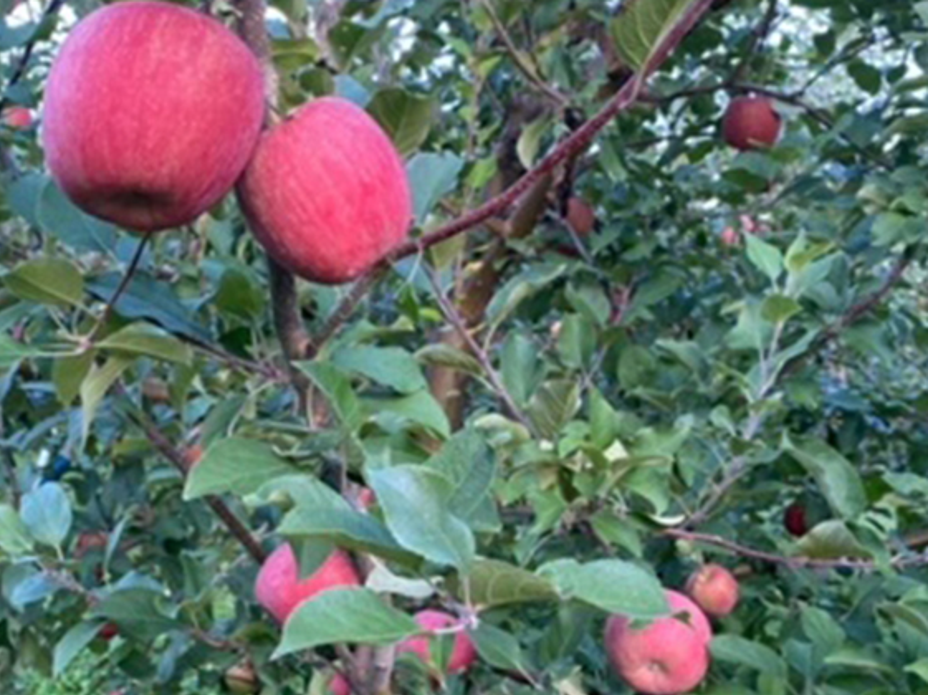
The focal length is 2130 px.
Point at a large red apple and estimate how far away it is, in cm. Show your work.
Pixel: (328, 192)
Endpoints: (313, 101), (341, 282)
Size in pixels = √((341 - 313)² + (282 - 101)²) = 183 px
True size ≈ 8.0 cm
Distance = focal length × true size / size in pixels = 2130 × 8.0 / 183 = 93.1 cm
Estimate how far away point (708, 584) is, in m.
1.34
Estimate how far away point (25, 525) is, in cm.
122.3
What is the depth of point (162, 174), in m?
0.90
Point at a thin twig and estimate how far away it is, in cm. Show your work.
Pixel: (477, 351)
Endpoints: (425, 268), (531, 432)
Size in pixels = √((531 - 425)² + (432 - 268)²) = 195 px
True size ≈ 10.9 cm
Distance = focal length × true size / size in pixels = 2130 × 10.9 / 195 = 119.1 cm
